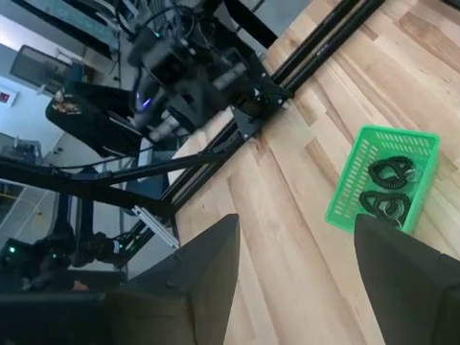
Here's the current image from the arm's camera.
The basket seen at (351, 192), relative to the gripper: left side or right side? In the photo, the basket seen at (351, 192) is found to the right of the gripper.
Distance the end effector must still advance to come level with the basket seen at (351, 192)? Only counting the approach direction, the basket seen at (351, 192) is forward of the fingertip plane by 331 millimetres.
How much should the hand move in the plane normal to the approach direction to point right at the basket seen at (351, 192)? In the gripper frame, pointing the fingers straight at the basket seen at (351, 192) calls for a shift of 110 millimetres to the right and 133 millimetres down.
